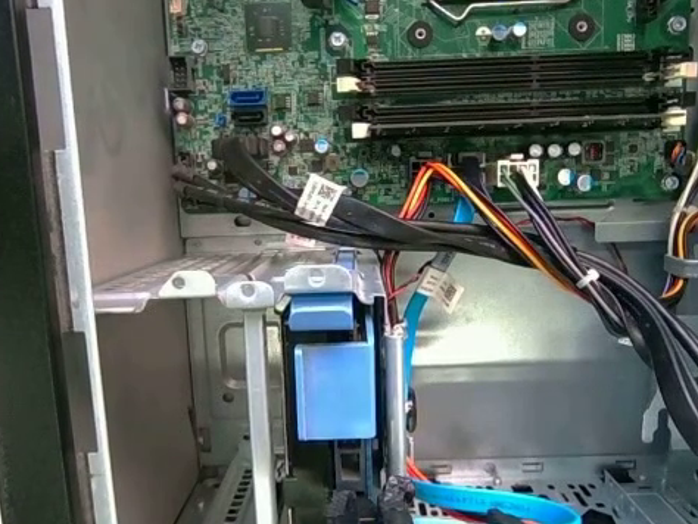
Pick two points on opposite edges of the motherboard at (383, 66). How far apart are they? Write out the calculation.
True size: about 23.8 cm
Edge pixels: (171, 66), (694, 66)
Size in pixels = 694 - 171 = 523 px
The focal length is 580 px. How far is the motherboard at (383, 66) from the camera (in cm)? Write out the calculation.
Distance from the camera = focal length * true size / size in pixels = 580 * 23.8 / 523 = 26.4 cm
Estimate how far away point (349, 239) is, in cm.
22.9
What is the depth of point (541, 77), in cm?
26.8
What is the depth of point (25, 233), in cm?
13.5
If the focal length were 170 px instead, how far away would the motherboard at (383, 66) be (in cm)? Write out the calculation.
Distance from the camera = focal length * true size / size in pixels = 170 * 23.8 / 523 = 7.7 cm
